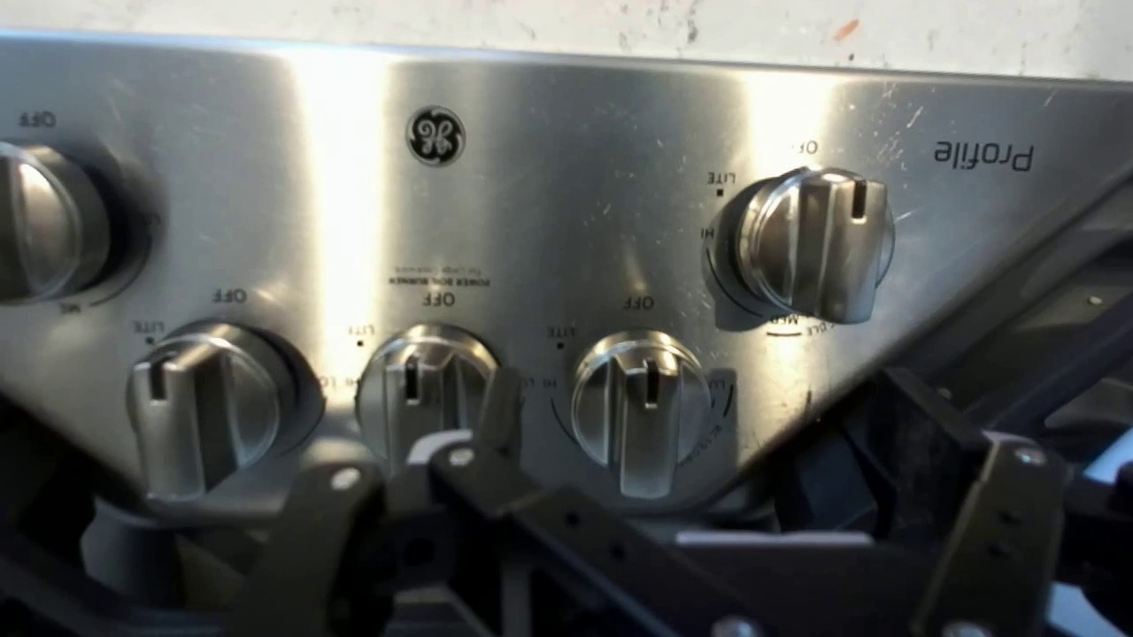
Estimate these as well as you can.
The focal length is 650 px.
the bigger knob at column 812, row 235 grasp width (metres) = 0.041
